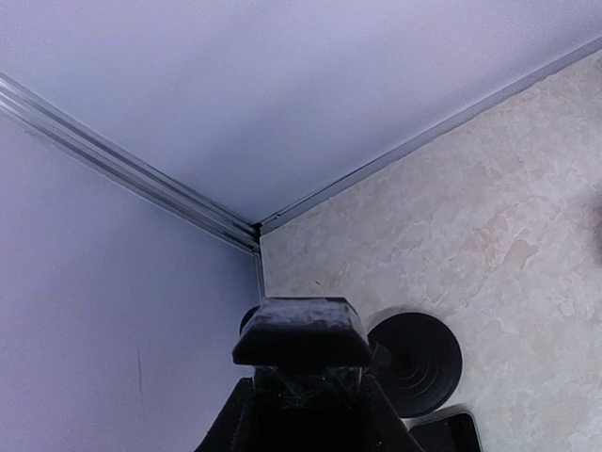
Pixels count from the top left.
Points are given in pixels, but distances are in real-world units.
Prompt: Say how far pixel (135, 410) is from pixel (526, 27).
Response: 64.2 cm.

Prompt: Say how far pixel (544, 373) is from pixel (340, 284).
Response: 26.2 cm.

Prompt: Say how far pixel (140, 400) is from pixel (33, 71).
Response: 38.3 cm.

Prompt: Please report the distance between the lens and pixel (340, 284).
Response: 41.3 cm.

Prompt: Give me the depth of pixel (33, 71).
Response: 26.1 cm.

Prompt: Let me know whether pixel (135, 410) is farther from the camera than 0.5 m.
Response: Nope.

